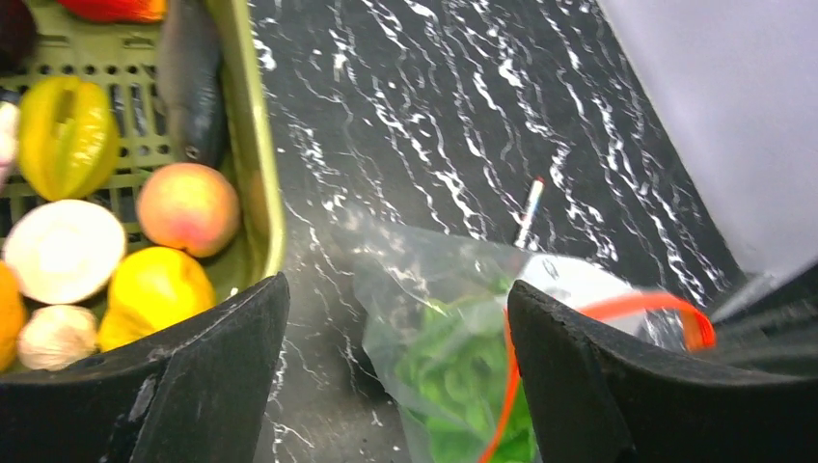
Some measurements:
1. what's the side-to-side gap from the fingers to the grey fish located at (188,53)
My estimate is 0.176 m left.
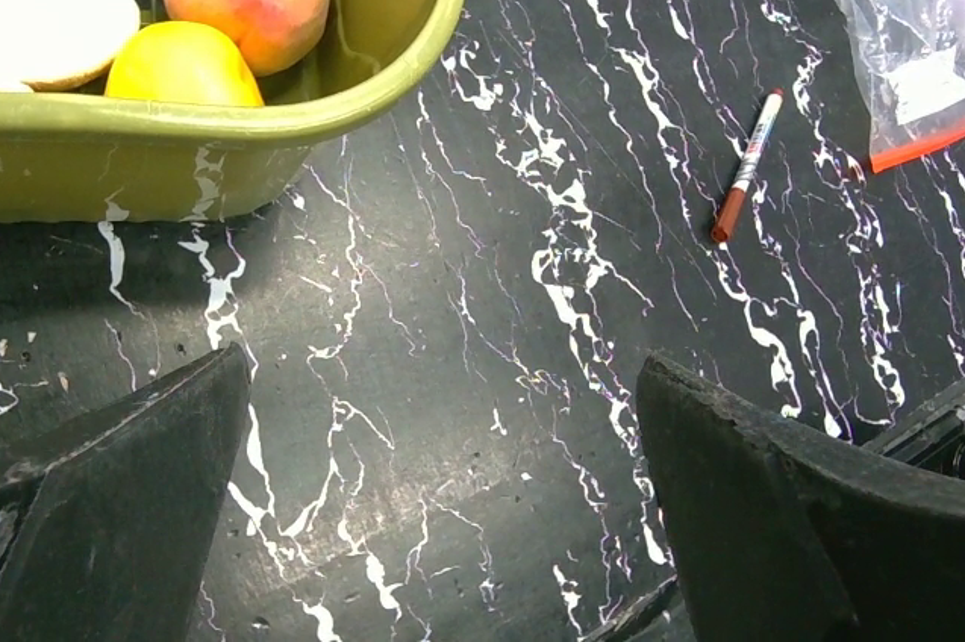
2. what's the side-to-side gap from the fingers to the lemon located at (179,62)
My estimate is 0.101 m left.
